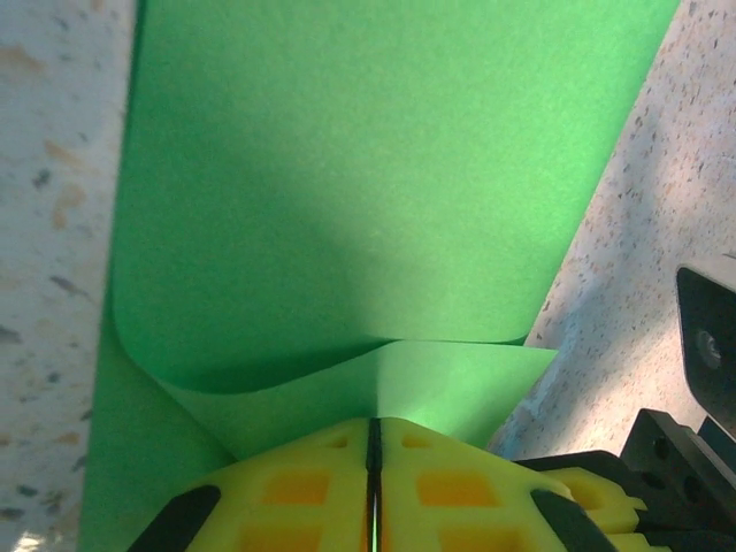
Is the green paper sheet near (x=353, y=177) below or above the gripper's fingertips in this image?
Above.

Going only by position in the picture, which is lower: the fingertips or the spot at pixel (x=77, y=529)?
The spot at pixel (x=77, y=529).

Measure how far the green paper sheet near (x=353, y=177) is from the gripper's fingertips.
0.055 meters.

